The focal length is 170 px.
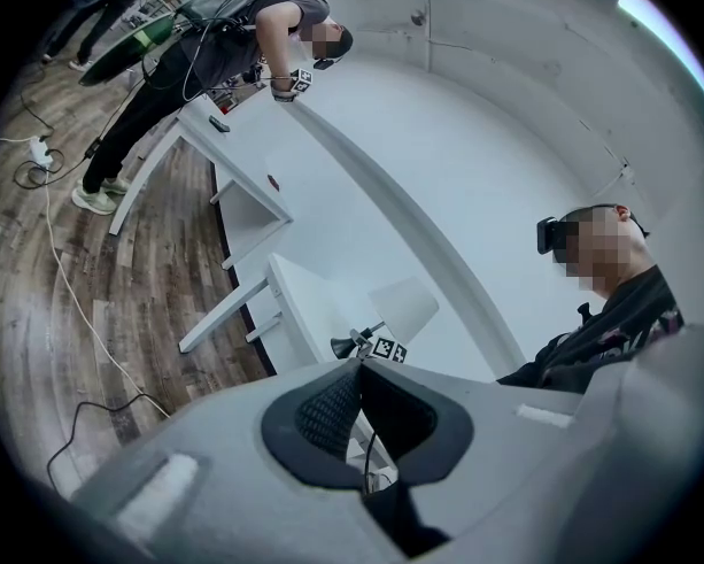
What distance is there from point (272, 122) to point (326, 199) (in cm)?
164.0

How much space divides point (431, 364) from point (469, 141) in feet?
5.229

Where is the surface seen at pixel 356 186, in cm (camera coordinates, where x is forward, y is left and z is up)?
(120.2, -3.2, 71.6)

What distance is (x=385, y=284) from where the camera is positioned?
3.423 ft

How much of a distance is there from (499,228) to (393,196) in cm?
71.5

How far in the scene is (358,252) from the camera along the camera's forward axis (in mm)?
1111

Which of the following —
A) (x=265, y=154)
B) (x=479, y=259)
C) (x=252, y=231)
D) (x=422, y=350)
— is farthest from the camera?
(x=265, y=154)

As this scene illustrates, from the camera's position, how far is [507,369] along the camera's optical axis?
77.8cm

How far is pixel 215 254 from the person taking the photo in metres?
1.248

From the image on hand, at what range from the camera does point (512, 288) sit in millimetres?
741

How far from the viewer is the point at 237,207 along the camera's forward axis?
140.9cm

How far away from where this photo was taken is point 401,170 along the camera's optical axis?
98.9 centimetres

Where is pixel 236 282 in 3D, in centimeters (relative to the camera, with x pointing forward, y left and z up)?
(127.3, 94.2, -0.7)

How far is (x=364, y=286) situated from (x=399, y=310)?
0.588 metres

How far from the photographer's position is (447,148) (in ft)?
3.132

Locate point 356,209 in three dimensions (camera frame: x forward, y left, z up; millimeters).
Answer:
(1168, -31, 511)

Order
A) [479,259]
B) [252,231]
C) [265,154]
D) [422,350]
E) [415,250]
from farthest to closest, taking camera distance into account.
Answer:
[265,154], [252,231], [415,250], [422,350], [479,259]

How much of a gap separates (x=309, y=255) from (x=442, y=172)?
1055 mm

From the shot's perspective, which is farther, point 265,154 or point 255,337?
point 265,154

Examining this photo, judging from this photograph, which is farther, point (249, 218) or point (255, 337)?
point (249, 218)

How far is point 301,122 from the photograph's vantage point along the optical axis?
149.7 centimetres

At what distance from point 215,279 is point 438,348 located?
1.586m

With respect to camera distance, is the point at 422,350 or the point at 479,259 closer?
the point at 479,259
